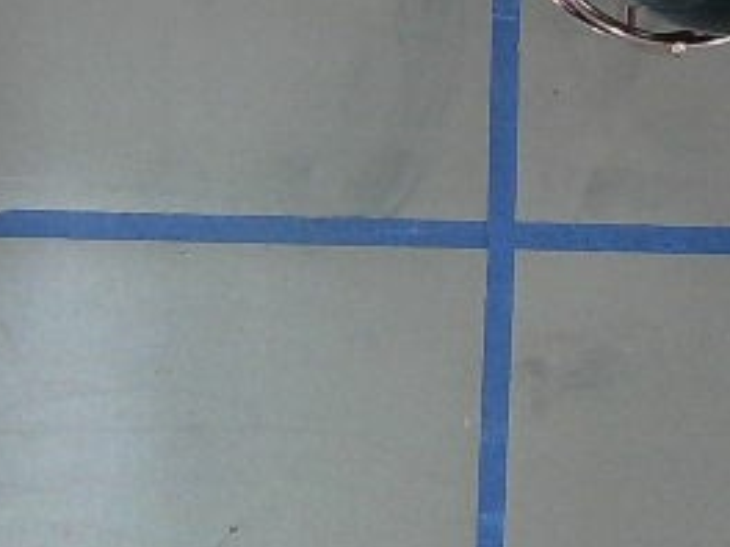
Tell me the distance from the camera to the point at (601, 139).
Options: 44.5 centimetres | 27.7 centimetres
Answer: 44.5 centimetres
dist the point at (507, 178) to the point at (369, 506)?
Options: 12.9 centimetres | 7.3 centimetres
Answer: 12.9 centimetres
How far does the camera sit from the point at (194, 1)?
Options: 28.1 centimetres | 44.8 centimetres
Answer: 44.8 centimetres
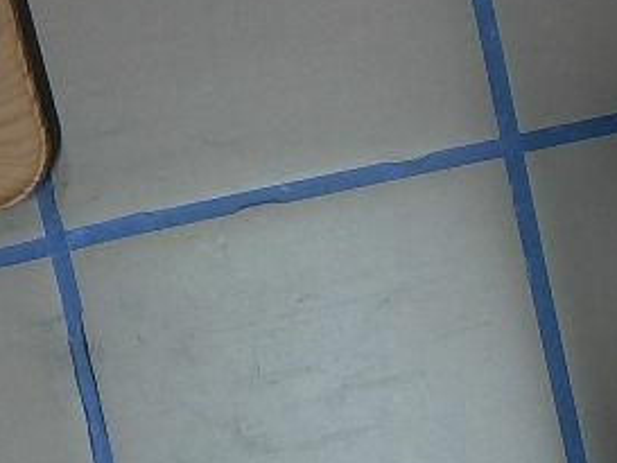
Tell me the distance from the camera to the point at (346, 287).
Options: 19.1 centimetres | 32.2 centimetres | 54.4 centimetres
Answer: 54.4 centimetres
dist the point at (346, 287) to the point at (493, 75)?
Options: 19.0 centimetres | 13.3 centimetres
Answer: 13.3 centimetres
How far does the camera sit from the point at (317, 396)?
Options: 117.2 centimetres | 55.1 centimetres
Answer: 55.1 centimetres
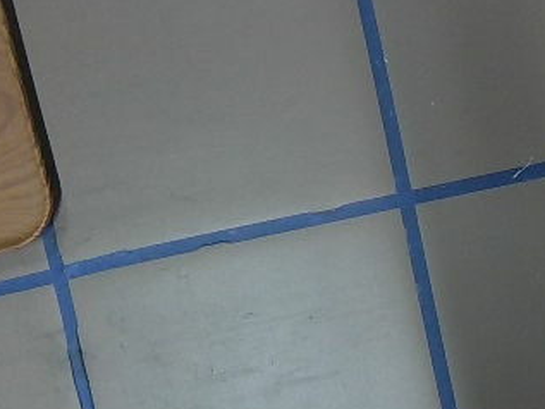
Tell me the distance from the camera to the point at (33, 50).
Options: 55.6 centimetres | 80.6 centimetres
Answer: 55.6 centimetres
dist the point at (33, 50) to the point at (544, 323)?
Options: 100.9 centimetres | 38.8 centimetres | 162.6 centimetres | 62.5 centimetres
Answer: 38.8 centimetres
How far does the camera sit from the point at (23, 239)?
Options: 243.9 centimetres | 55.6 centimetres | 510.8 centimetres | 116.5 centimetres
Answer: 55.6 centimetres
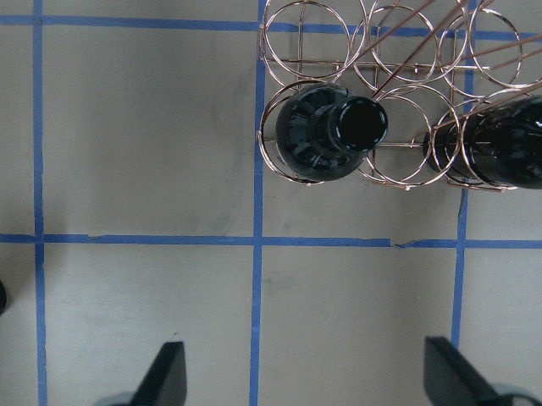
Tell me the distance from the camera to the point at (467, 216).
Options: 46.0 centimetres | 97.8 centimetres
Answer: 46.0 centimetres
dist the point at (527, 332) to the point at (121, 263)?
Options: 163.9 centimetres | 48.8 centimetres | 89.4 centimetres | 300.5 centimetres
Answer: 48.8 centimetres
How far does the camera sit from the point at (508, 301)?
Options: 47.0 centimetres | 30.5 centimetres
Answer: 47.0 centimetres
